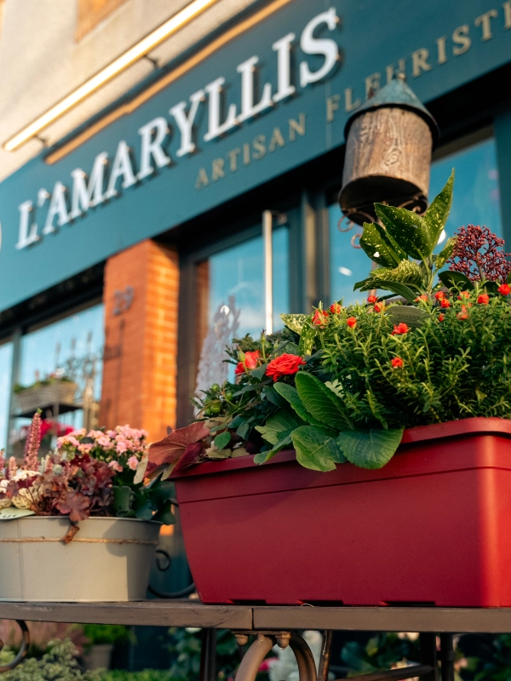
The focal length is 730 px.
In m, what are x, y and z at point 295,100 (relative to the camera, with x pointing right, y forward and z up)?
(0.21, 3.95, 1.31)

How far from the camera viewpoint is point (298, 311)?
3.92 meters

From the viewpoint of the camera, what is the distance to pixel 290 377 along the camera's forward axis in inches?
47.4

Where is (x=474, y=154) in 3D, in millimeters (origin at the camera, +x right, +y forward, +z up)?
(1036, 3441, 879)

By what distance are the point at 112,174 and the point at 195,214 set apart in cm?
101

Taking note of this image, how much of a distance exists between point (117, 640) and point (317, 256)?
239cm

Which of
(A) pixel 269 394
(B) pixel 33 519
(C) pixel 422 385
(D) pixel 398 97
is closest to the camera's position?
(C) pixel 422 385

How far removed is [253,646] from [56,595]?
658mm

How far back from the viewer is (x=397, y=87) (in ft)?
7.22

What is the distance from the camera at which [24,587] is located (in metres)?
1.50

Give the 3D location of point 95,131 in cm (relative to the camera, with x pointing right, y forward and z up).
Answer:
(-118, 538, 154)

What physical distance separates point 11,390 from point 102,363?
185 cm

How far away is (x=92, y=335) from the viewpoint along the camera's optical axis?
17.6 ft

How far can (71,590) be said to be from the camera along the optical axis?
1.48 metres

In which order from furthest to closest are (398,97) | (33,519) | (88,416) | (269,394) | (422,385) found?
(88,416)
(398,97)
(33,519)
(269,394)
(422,385)

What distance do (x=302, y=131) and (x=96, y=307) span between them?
7.67 ft

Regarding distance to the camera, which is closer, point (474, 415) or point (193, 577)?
point (474, 415)

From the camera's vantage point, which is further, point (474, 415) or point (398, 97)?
point (398, 97)

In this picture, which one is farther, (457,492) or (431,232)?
(431,232)

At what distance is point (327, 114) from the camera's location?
12.3 ft

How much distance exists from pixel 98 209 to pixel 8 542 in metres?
3.91

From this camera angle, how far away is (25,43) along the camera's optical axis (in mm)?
6574

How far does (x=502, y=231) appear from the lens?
3.11m
